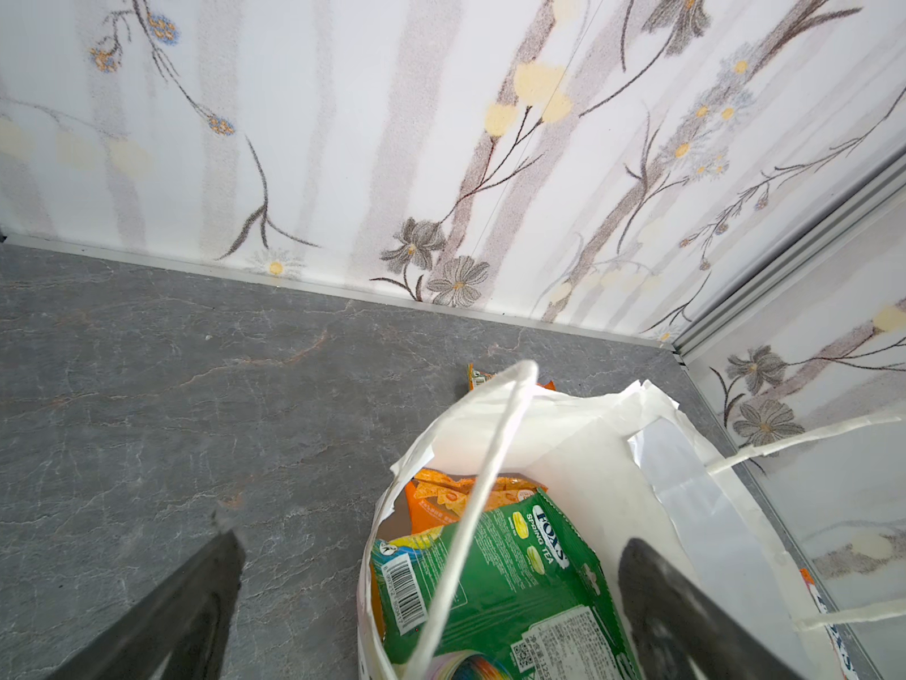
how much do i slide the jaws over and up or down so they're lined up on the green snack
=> 63 mm right; 156 mm down
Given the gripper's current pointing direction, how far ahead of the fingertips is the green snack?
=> 69 mm
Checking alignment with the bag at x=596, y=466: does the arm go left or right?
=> Right
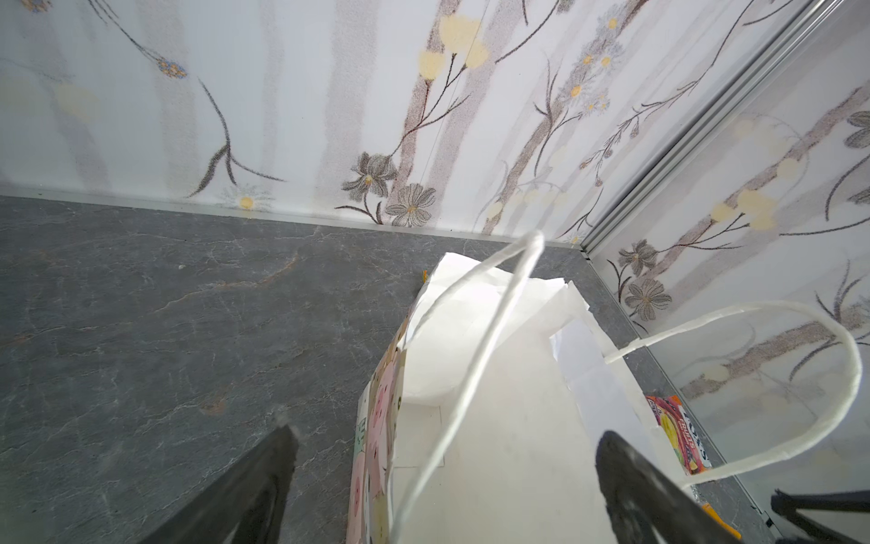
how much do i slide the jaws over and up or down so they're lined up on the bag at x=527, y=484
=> 71 mm right; 179 mm down
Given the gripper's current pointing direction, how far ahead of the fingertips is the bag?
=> 91 mm
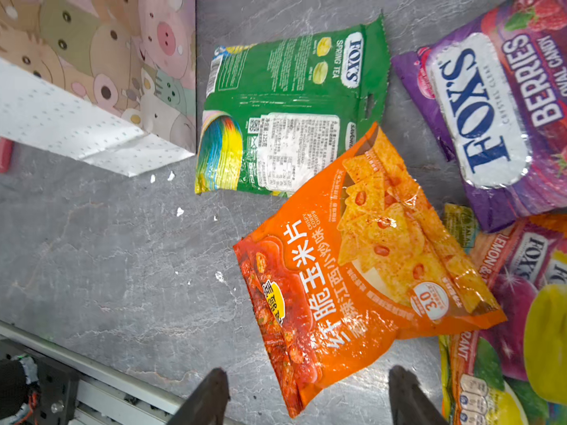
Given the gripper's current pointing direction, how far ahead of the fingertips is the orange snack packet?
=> 77 mm
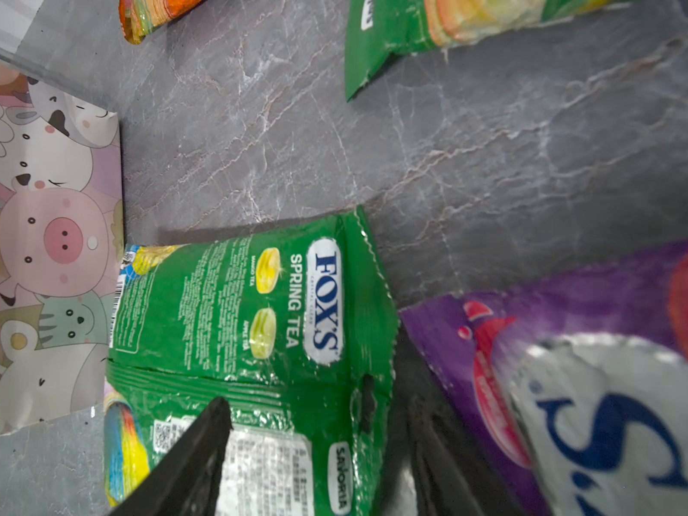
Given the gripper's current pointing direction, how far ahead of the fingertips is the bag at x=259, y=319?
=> 30 mm
